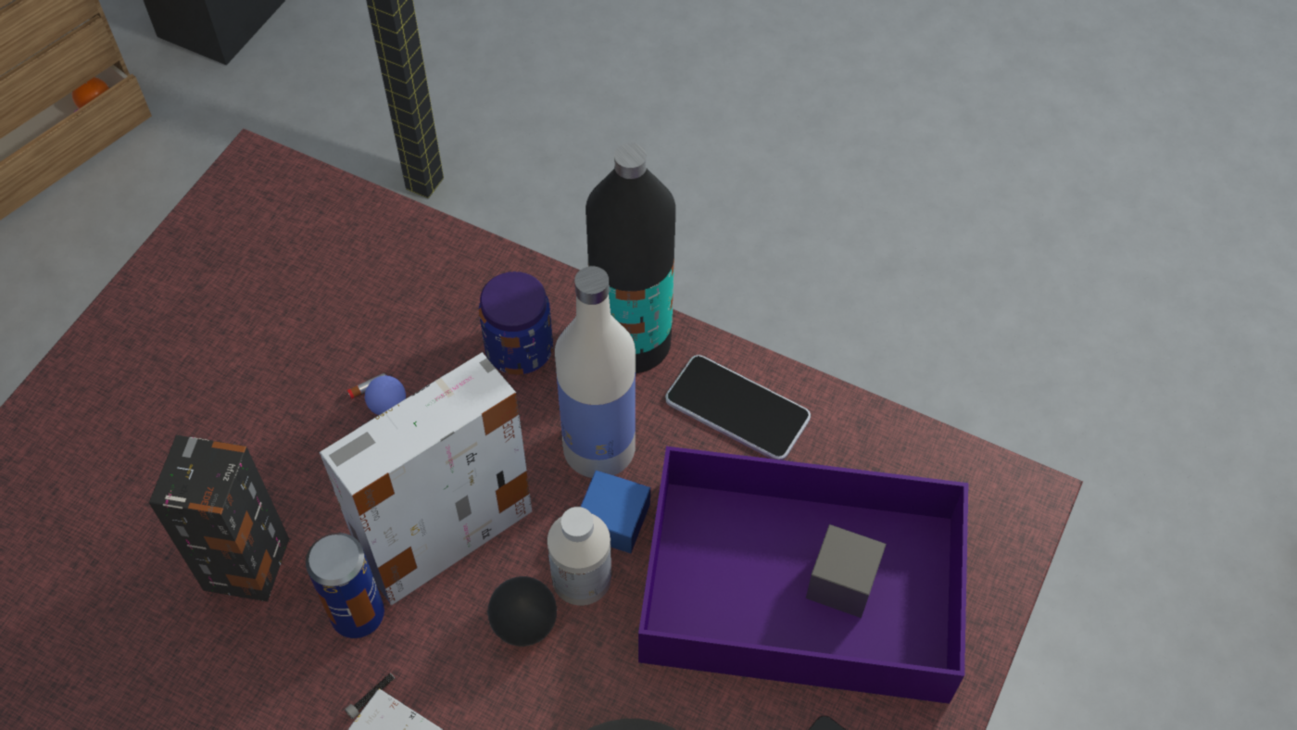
<question>Looking at this photo, what's the depth of the ball at [522, 610]?</question>
<answer>Somewhere near 1.37 m.</answer>
<question>In three-dimensional space, how far apart are the jar at [516, 322] and the ball at [522, 610]?</question>
<answer>The distance is about 0.31 m.</answer>
<question>How much more depth does the spot at pixel [1070, 129] have than the block at [845, 571]?</question>
<answer>1.64 m more distance.</answer>
<question>What is the distance between the block at [845, 571] and the phone at [737, 408], measured point to point?</question>
<answer>It comes to 0.24 m.</answer>
<question>The spot at pixel [1101, 599] is it farther from camera than the jar at [516, 322]?</question>
<answer>Yes</answer>
<question>Guess how far the phone at [737, 408] is from the lens.</question>
<answer>Maybe 1.55 m.</answer>
<question>Find the distance between the spot at pixel [206, 57] and the camera.</question>
<answer>Maybe 3.12 m.</answer>
